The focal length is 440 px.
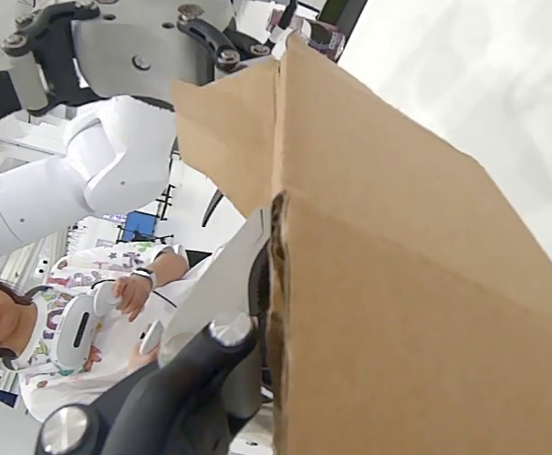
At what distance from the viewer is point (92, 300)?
3.218ft

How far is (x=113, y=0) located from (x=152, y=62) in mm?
35

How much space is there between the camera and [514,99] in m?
0.28

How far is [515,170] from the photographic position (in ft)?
0.89

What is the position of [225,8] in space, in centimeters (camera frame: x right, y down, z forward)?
(-2.4, -10.4, 19.8)

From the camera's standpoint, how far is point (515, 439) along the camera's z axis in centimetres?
6.3

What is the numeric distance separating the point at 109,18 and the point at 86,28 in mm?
11

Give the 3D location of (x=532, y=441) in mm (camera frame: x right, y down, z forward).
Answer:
(38, 32, 63)

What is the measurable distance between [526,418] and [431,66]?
0.38 m

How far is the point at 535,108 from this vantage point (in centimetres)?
26.2

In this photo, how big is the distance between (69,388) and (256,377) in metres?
0.98

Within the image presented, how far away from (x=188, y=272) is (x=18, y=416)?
0.62m

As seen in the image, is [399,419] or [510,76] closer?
[399,419]

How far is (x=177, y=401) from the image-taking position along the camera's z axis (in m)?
0.07

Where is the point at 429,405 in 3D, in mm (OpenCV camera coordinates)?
(22, 26, 63)

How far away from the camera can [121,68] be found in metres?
0.20

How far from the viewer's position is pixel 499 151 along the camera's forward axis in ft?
0.94

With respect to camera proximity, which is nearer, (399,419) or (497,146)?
(399,419)

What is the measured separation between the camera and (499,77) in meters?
0.30

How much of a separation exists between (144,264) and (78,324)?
7.63 inches
